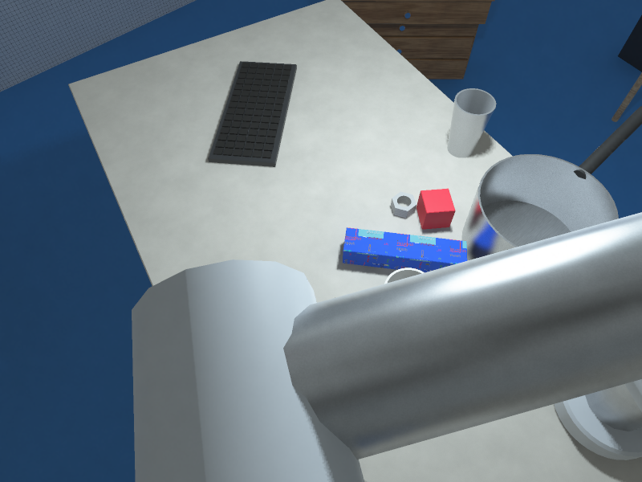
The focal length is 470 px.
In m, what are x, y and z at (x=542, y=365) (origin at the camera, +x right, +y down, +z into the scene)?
(0.099, 0.055, 0.208)

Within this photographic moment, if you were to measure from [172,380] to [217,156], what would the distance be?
0.731 m

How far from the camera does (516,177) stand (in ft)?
2.578

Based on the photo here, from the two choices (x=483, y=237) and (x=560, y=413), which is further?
(x=483, y=237)

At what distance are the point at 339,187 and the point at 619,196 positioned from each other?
1591mm

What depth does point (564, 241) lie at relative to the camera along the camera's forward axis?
23.7 cm

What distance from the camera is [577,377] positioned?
21.3 centimetres

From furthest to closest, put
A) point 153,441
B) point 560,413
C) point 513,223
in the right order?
point 513,223 > point 560,413 > point 153,441

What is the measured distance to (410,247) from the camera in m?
0.740

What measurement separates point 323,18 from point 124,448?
134.8cm

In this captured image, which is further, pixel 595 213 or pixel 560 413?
pixel 595 213

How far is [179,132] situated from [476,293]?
0.848 meters

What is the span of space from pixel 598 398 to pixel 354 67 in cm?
80.6

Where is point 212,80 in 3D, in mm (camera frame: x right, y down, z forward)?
(-242, -357, 1037)

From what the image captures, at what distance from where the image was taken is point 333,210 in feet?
2.731

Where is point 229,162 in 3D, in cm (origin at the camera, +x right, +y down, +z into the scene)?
(-17.6, -15.0, 89.3)

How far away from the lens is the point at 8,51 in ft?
7.376

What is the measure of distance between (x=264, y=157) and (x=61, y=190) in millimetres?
1470

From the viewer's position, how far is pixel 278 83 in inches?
39.54

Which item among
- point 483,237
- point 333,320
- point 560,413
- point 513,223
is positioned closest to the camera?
point 333,320

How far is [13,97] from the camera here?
2308 millimetres

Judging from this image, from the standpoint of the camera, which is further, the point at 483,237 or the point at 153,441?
the point at 483,237

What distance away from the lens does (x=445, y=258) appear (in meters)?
0.728
